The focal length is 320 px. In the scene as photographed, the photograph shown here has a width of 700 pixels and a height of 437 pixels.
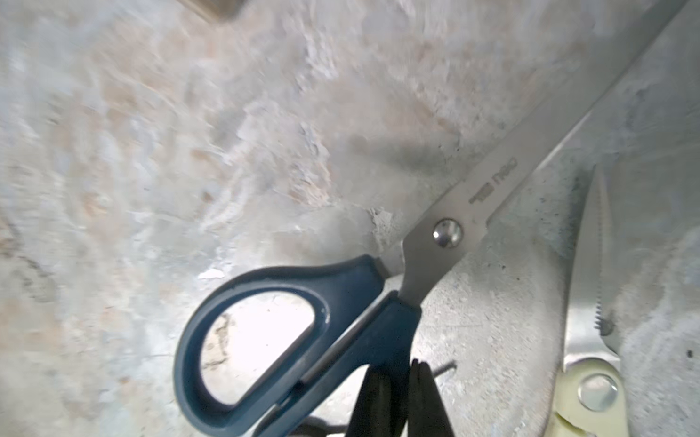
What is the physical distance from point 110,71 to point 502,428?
0.226 metres

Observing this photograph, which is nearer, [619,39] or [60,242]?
[619,39]

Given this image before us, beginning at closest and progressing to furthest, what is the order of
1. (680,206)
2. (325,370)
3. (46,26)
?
(325,370) < (680,206) < (46,26)

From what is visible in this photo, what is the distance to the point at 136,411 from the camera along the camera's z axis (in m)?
0.169

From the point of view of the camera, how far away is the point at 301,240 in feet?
0.477

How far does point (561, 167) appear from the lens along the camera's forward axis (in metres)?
0.124

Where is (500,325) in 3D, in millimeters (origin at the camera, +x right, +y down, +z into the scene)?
(67, 44, 135)

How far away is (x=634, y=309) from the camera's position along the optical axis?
129mm

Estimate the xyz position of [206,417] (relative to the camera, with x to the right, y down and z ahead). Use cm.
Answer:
(-4.2, 5.5, 10.4)

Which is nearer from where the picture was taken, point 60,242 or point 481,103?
point 481,103

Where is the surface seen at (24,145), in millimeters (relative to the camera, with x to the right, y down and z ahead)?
(-141, -31, 157)

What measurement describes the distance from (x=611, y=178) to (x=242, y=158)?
0.524 ft

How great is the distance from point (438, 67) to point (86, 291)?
0.603 ft

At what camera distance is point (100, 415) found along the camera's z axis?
6.80 inches

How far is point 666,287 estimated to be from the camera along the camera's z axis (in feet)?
0.415

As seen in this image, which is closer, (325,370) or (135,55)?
(325,370)

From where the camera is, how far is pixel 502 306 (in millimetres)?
134

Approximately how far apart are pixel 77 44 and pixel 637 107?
0.780 ft

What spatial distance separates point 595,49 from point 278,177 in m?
0.142

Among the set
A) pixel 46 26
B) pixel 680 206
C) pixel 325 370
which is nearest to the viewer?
pixel 325 370

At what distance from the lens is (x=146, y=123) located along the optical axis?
0.147m

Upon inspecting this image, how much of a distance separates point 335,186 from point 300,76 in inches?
1.80

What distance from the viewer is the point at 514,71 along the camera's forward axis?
12.2 centimetres
